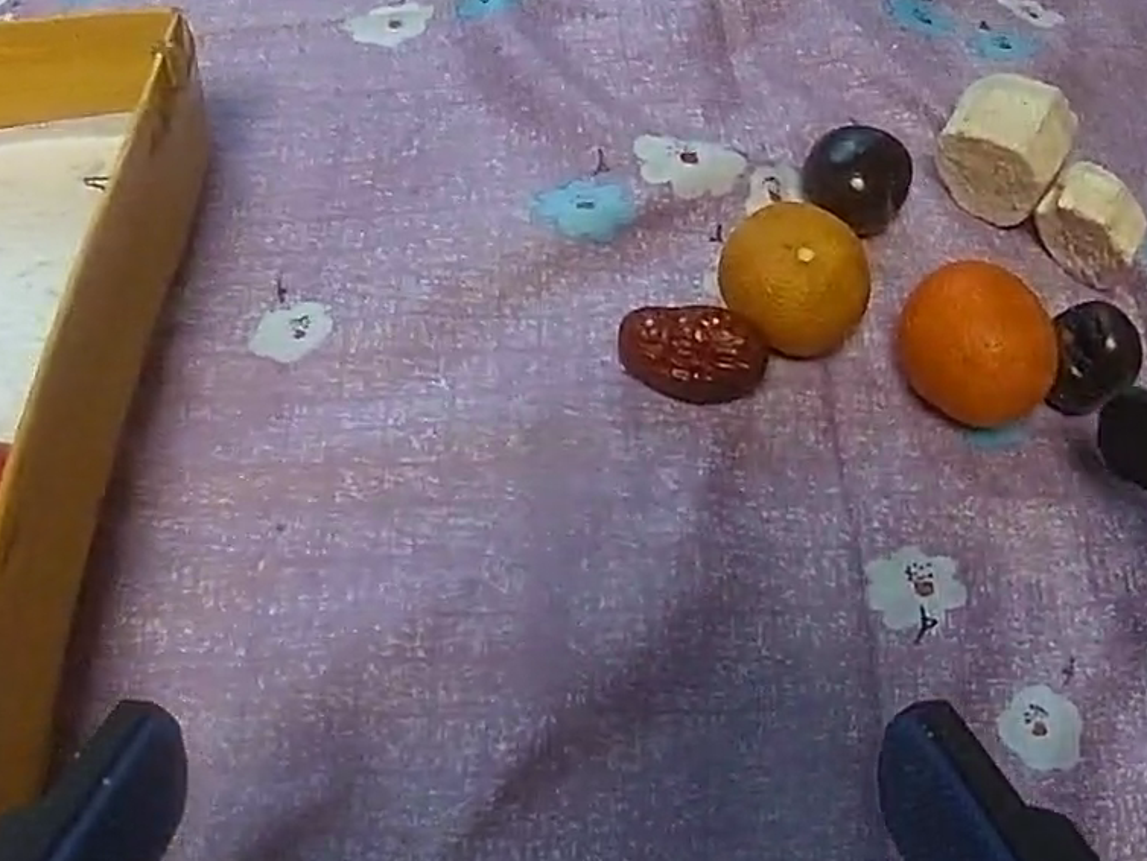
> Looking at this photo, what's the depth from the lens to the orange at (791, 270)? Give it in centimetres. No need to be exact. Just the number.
18
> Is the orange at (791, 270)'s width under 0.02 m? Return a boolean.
false
